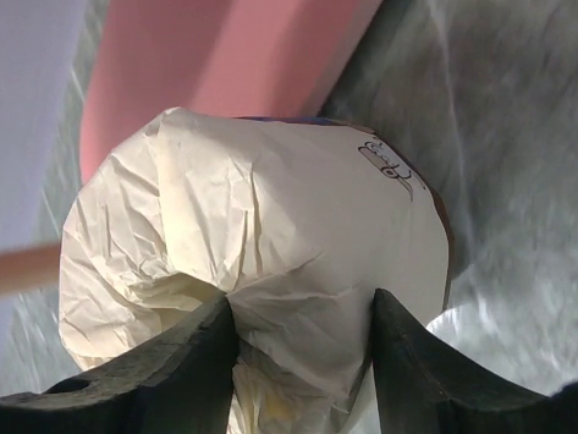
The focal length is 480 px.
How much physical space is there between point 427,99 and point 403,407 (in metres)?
0.170

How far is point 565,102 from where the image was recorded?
184 mm

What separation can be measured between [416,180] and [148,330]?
0.357ft

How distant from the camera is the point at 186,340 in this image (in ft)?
0.329

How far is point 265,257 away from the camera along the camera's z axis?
0.125 metres

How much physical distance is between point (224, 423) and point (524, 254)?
0.149 metres

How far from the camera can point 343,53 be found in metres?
0.228

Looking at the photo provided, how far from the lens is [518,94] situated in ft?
0.642

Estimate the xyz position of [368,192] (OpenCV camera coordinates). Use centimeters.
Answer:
(2.5, -0.8, 14.8)

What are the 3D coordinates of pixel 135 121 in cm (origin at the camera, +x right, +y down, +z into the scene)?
(-10.4, -6.4, 33.7)

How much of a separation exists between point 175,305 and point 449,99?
0.150m

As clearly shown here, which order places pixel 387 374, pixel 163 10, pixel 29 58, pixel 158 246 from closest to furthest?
pixel 387 374, pixel 158 246, pixel 163 10, pixel 29 58

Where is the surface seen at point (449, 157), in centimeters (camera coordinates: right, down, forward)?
(7.4, -2.8, 22.0)

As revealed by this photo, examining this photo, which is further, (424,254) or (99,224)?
(424,254)

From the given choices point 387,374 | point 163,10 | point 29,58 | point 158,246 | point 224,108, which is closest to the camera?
point 387,374

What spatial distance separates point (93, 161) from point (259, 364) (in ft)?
0.986

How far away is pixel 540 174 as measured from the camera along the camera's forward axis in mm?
194

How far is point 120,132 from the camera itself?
35.1 centimetres

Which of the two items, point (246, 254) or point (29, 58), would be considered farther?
point (29, 58)

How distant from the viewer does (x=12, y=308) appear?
2.165 feet

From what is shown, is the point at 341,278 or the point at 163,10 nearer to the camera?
the point at 341,278

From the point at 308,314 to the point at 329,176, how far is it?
0.134 feet

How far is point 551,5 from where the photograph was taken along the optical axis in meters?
0.183
